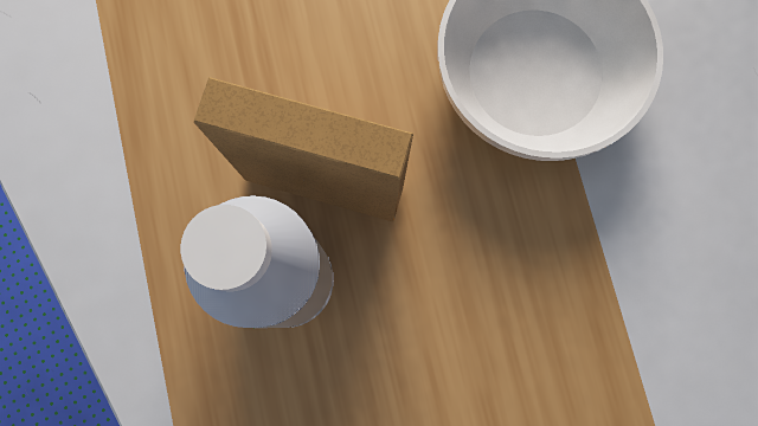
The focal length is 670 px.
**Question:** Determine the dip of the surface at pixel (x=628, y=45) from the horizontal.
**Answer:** 56 deg

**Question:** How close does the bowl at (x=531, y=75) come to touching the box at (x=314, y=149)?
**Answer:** 0.046 m

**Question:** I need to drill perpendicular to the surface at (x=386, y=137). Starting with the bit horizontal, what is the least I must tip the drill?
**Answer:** 90 deg

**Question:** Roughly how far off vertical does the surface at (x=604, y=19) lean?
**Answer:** 41 deg

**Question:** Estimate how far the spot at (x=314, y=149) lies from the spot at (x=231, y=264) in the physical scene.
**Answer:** 0.075 m

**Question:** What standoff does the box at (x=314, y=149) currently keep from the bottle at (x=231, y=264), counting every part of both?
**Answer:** 0.023 m

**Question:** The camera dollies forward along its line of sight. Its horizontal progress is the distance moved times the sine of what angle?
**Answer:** 10 deg

